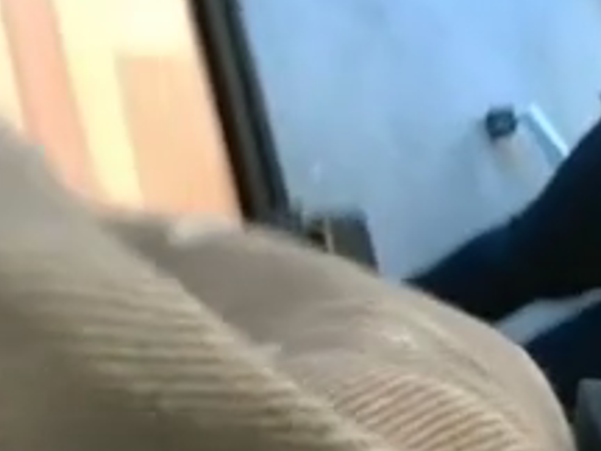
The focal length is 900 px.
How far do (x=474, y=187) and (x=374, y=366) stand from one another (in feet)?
5.49

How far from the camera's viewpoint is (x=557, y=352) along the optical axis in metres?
0.99

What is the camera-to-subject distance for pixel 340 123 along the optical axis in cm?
159.4

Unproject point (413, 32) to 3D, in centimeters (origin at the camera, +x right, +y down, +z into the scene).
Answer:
(22.4, -37.7, 176.2)

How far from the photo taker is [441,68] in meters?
1.77

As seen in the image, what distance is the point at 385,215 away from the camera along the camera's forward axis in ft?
5.17

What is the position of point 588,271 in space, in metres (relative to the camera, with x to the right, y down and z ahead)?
(0.316, 0.050, 0.955)

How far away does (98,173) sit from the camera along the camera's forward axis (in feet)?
1.42

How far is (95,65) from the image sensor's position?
44.8 cm

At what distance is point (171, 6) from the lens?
481 mm

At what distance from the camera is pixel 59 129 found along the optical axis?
429mm

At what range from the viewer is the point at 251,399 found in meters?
0.08

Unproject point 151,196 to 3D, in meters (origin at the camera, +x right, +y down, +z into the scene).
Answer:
(-0.068, -0.013, 0.443)
